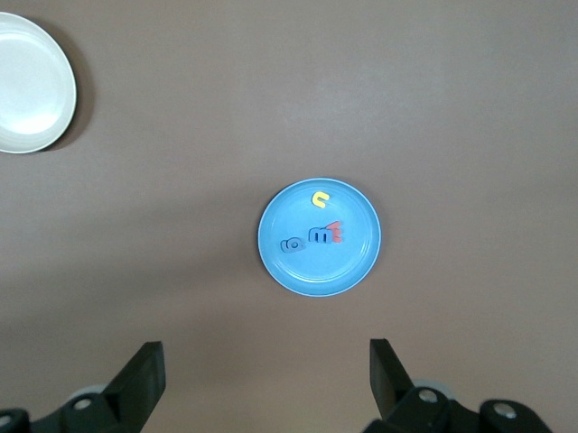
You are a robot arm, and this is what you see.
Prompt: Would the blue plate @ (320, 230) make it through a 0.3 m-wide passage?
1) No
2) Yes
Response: 2

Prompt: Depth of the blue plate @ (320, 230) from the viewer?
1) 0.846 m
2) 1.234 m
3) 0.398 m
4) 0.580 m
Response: 4

